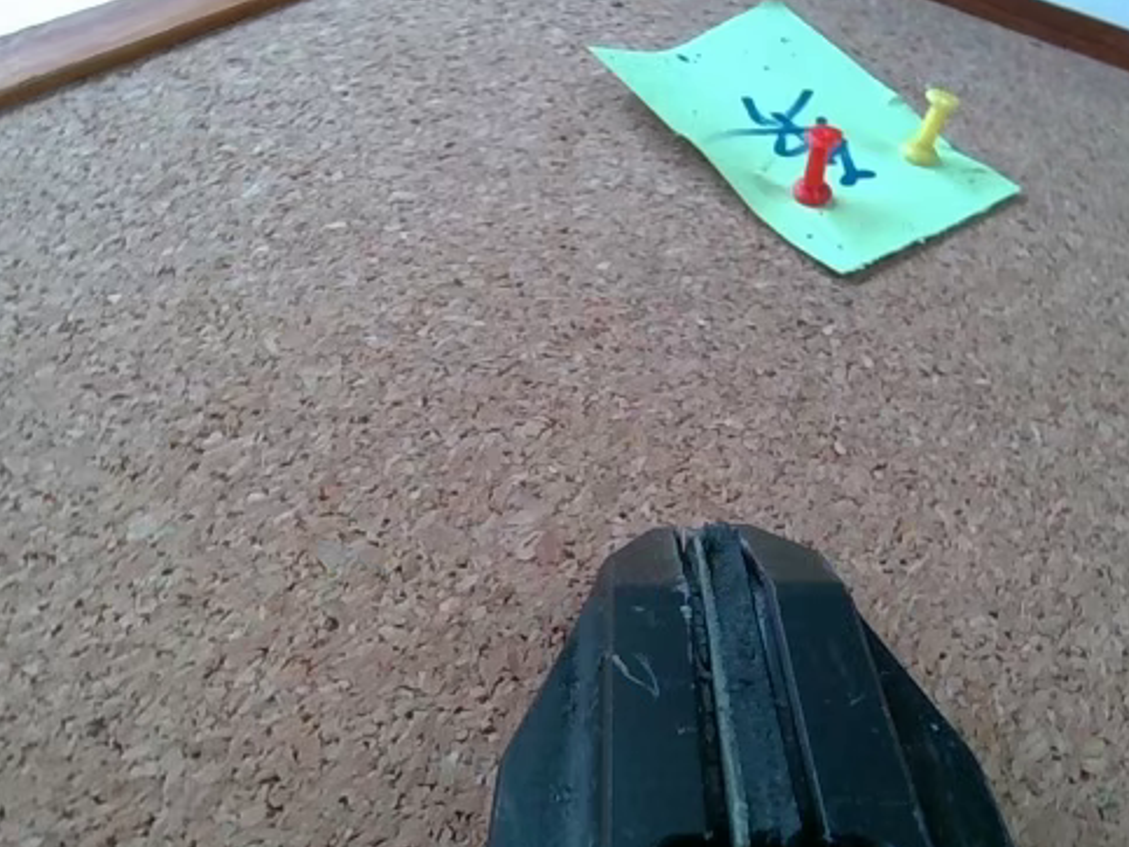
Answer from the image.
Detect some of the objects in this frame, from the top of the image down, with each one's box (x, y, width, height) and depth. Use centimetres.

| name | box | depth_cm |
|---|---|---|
| green paper note | [594, 2, 423, 272] | 18.9 |
| yellow push pin | [902, 89, 56, 77] | 18.0 |
| red push pin | [792, 124, 52, 84] | 16.7 |

